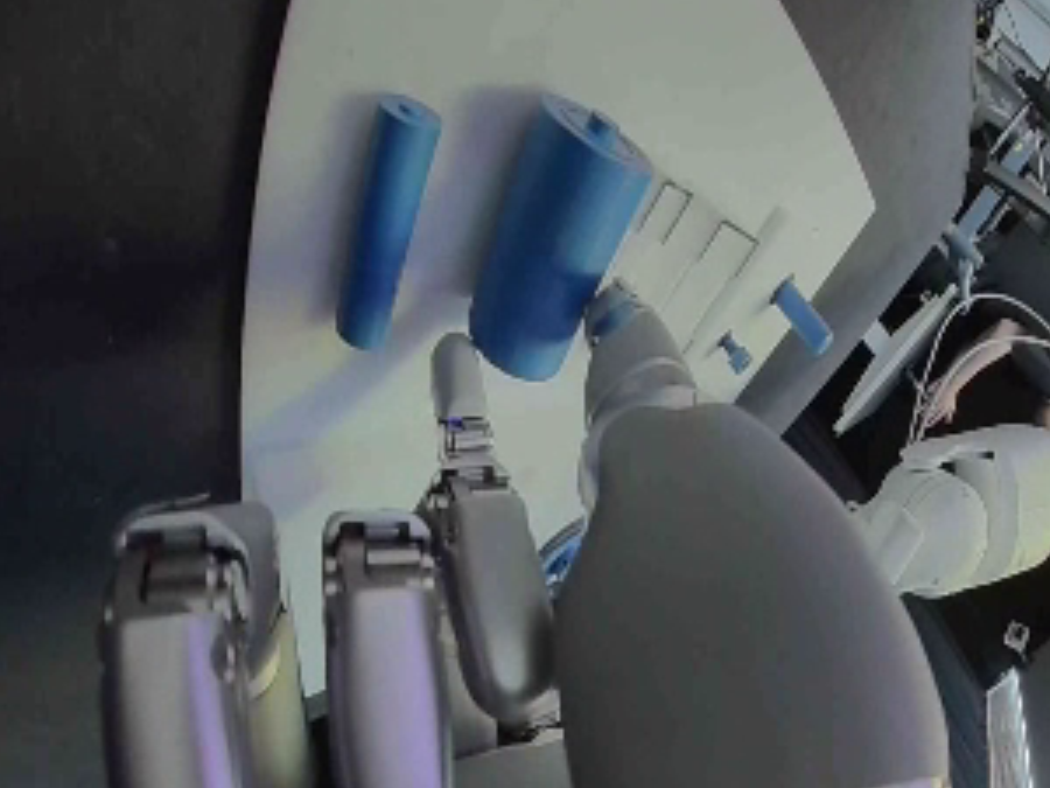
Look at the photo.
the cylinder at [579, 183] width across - 3.0cm
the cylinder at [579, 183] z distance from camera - 10.4cm
